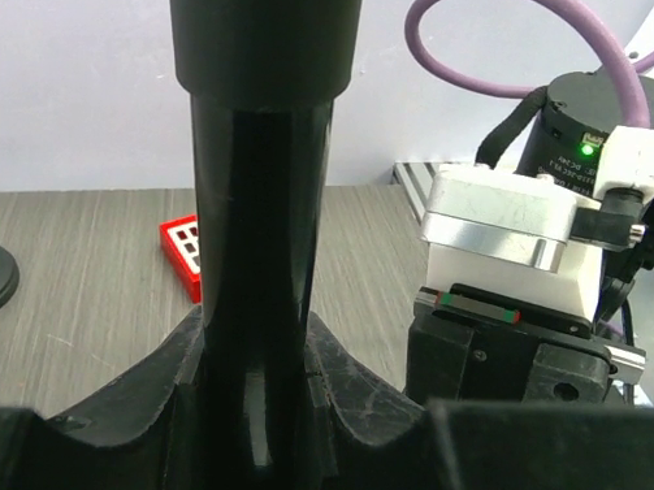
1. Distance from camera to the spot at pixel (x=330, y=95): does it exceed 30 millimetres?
yes
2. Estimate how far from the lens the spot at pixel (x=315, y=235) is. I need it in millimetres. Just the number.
93
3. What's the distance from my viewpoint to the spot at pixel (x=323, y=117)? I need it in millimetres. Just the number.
79
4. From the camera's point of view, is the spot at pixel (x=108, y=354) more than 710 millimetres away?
no
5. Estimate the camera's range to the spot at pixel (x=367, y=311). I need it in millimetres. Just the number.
565
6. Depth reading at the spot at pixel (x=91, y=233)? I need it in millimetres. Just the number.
604
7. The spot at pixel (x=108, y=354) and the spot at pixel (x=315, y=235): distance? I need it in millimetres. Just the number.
449
